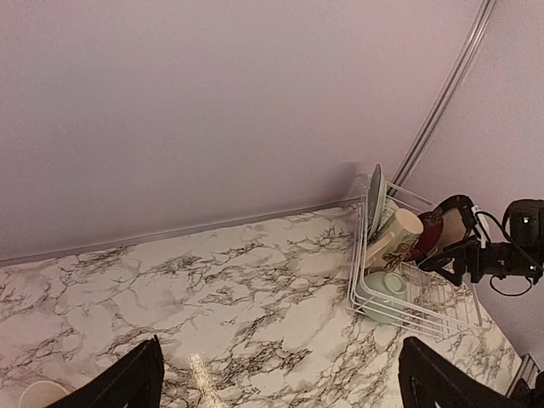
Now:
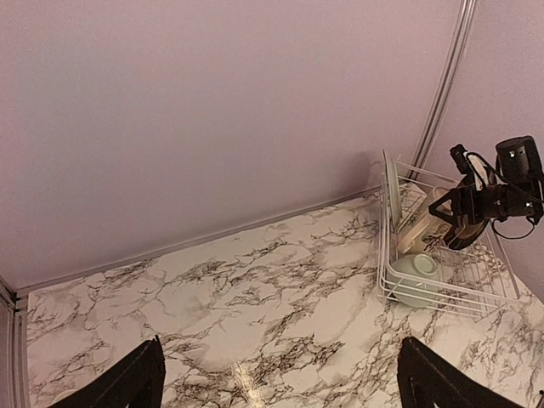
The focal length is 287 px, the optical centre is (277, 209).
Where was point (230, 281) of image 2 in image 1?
[205, 278]
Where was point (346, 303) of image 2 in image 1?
[316, 311]
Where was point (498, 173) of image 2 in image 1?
moved
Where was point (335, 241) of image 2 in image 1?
[310, 249]
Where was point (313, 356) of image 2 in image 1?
[280, 361]
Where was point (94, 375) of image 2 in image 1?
[64, 363]
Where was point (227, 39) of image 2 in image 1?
[237, 36]
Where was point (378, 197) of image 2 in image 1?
[356, 209]
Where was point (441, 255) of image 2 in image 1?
[410, 274]
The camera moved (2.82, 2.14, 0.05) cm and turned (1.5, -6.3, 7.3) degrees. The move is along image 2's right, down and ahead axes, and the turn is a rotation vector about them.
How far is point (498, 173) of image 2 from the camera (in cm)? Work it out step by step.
Same point in image 1: it moved, so can't triangulate
Depth by eye ≈ 35.8 cm
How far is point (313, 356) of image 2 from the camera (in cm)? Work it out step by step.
Same point in image 1: (280, 361)
Lens distortion: too large to triangulate
Depth by eye ≈ 42.8 cm
